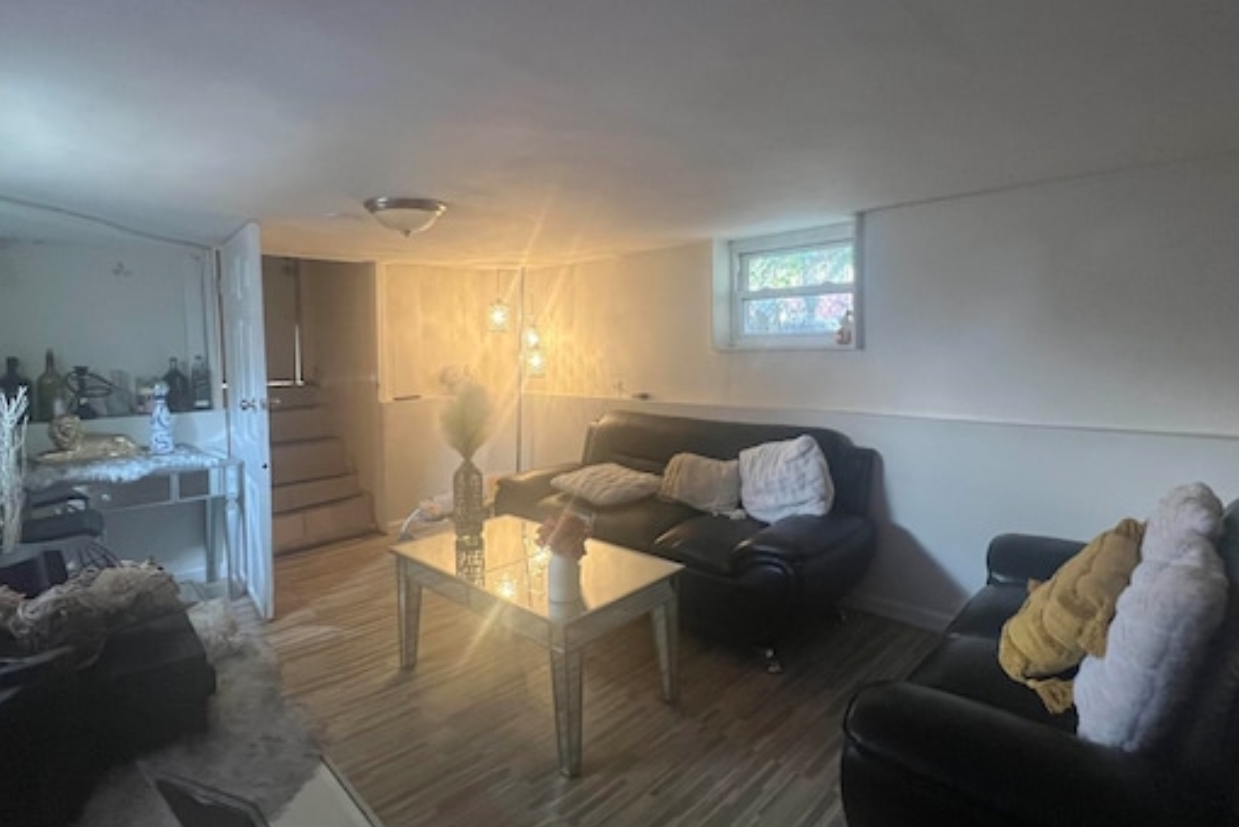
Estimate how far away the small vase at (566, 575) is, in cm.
220.3
